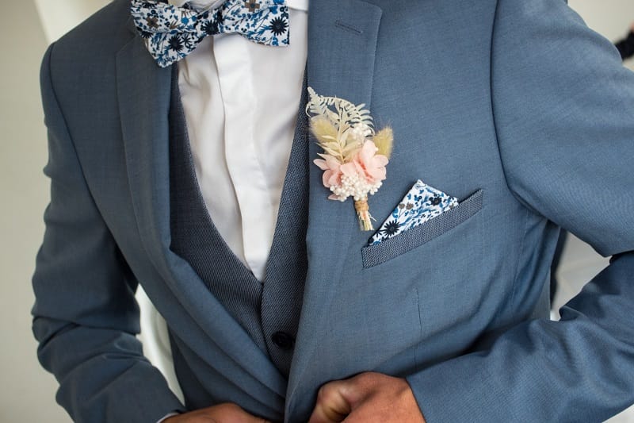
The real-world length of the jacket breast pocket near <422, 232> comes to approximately 112 millimeters.
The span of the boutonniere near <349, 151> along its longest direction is 124 millimeters.
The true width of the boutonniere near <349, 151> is 64 millimeters.
